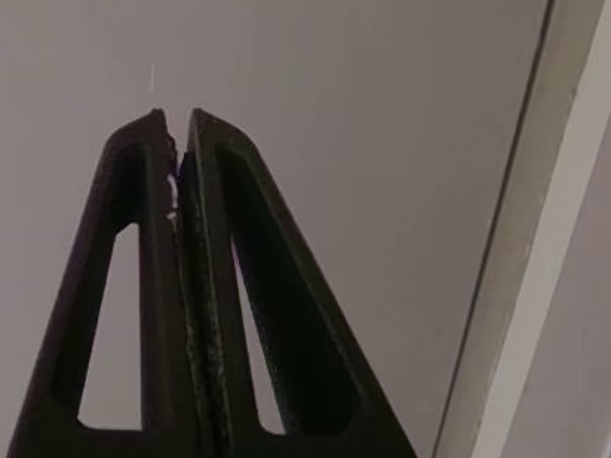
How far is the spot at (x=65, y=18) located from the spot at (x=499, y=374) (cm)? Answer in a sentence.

The spot at (x=65, y=18) and the spot at (x=499, y=374) are 45.4 cm apart.

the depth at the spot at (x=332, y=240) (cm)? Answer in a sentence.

The spot at (x=332, y=240) sits 72.3 cm from the camera.

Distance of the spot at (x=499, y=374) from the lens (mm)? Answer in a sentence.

In camera coordinates, the spot at (x=499, y=374) has a depth of 820 mm.

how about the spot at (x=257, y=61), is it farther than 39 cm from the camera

Yep

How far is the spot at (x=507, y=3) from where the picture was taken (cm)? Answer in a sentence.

Measured from the camera, the spot at (x=507, y=3) is 62.9 cm away.

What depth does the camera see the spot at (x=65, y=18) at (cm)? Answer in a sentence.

From the viewpoint of this photo, the spot at (x=65, y=18) is 57.6 cm away.

